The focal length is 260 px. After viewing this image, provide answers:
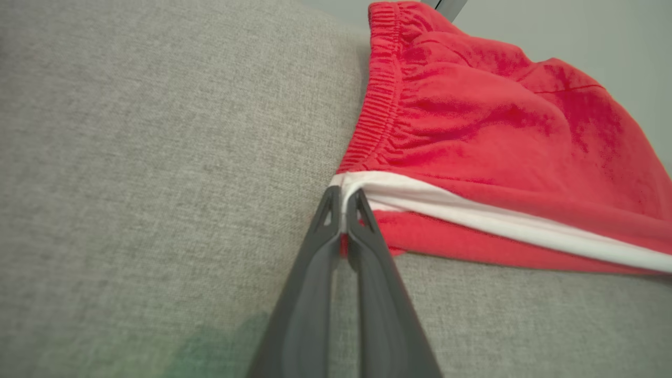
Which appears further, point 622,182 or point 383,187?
point 622,182

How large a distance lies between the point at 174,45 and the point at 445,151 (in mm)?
142

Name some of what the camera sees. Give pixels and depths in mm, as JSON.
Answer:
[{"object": "elastic waistband", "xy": [380, 100], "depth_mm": 134}]

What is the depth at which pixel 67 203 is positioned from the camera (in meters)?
0.075

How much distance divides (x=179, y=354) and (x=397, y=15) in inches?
7.50

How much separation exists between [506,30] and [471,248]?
535 millimetres

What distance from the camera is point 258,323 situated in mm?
76

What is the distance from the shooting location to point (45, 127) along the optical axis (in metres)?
0.084

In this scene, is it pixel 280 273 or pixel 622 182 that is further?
pixel 622 182

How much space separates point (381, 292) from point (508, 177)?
4.18 inches

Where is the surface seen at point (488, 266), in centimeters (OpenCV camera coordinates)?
(7.0, 3.9, 11.5)

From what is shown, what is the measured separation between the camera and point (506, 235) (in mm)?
117

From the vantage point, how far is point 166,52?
0.385 feet

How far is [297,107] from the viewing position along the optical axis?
12.5 cm

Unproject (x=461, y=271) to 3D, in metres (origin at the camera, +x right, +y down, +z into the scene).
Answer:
(0.054, 0.038, 0.108)

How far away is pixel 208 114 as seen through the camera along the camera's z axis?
10.7cm

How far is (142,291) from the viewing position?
0.071 meters

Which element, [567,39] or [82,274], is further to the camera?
[567,39]
